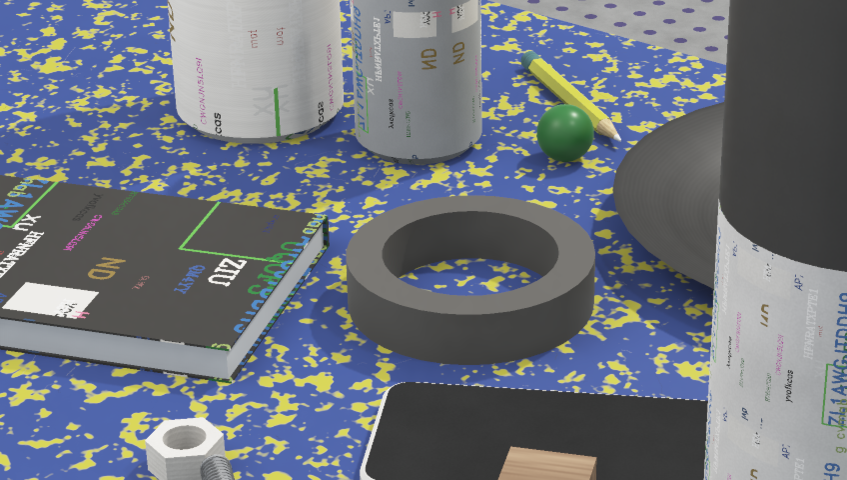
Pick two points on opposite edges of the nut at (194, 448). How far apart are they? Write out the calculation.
Physical span ≈ 2.9 cm
Edges: (147, 452), (223, 446)
Span in the image = √((223 - 147)² + (452 - 446)²) = 76 px
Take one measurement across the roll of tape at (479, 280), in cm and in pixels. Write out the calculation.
Physical span ≈ 10.5 cm
Edges: (347, 280), (594, 280)
Span in the image = 594 - 347 = 247 px
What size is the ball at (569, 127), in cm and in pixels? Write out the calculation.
Physical span ≈ 2.7 cm
Edges: (545, 152), (584, 113)
Span in the image = √((584 - 545)² + (152 - 113)²) = 55 px
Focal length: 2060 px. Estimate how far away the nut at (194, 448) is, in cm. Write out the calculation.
Depth = focal length · physical span / span in the image = 2060 · 2.9 / 76 = 78.6 cm
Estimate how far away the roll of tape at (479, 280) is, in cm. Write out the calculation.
Depth = focal length · physical span / span in the image = 2060 · 10.5 / 247 = 87.6 cm
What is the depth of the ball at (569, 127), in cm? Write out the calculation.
Depth = focal length · physical span / span in the image = 2060 · 2.7 / 55 = 101.1 cm
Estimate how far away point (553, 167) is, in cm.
100.9
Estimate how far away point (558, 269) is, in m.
0.869
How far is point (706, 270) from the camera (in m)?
0.882
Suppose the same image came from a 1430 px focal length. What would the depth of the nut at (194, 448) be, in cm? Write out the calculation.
Depth = focal length · physical span / span in the image = 1430 · 2.9 / 76 = 54.6 cm
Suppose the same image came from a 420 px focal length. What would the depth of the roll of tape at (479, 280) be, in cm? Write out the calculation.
Depth = focal length · physical span / span in the image = 420 · 10.5 / 247 = 17.9 cm
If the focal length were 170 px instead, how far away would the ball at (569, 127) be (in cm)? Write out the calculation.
Depth = focal length · physical span / span in the image = 170 · 2.7 / 55 = 8.3 cm
